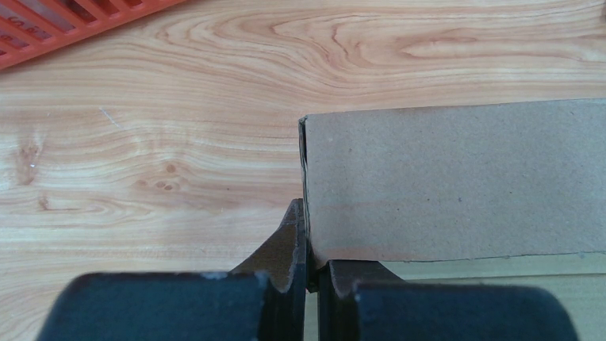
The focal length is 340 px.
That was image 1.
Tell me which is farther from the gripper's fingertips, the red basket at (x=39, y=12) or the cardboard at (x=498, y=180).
red basket
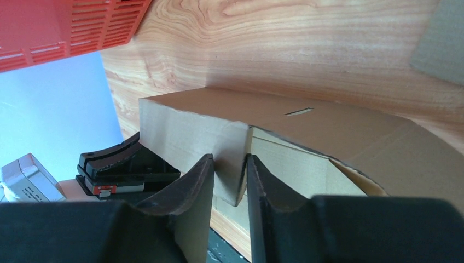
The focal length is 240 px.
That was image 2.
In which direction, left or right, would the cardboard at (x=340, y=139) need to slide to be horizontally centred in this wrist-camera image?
left
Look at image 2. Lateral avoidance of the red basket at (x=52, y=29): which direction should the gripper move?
right
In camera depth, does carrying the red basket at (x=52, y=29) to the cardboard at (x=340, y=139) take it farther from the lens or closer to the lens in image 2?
closer
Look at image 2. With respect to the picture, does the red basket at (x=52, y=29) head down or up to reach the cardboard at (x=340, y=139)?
down
